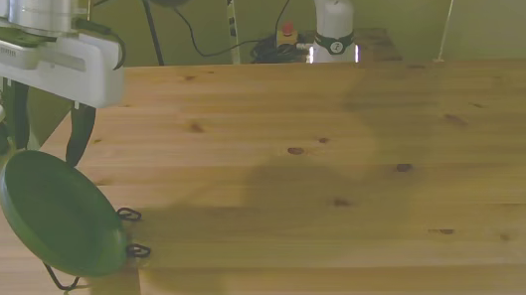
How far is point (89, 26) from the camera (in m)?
0.438
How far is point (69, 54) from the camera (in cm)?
44.2
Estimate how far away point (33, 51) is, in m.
0.457
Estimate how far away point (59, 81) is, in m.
0.450
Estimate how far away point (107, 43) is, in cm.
43.7
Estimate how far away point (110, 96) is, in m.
0.444
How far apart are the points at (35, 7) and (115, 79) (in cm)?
11.1
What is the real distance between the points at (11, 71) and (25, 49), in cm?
3.6
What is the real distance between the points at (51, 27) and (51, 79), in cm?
6.6
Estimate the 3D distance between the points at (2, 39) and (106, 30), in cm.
14.7
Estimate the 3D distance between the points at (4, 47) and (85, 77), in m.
0.122
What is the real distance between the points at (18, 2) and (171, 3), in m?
0.159
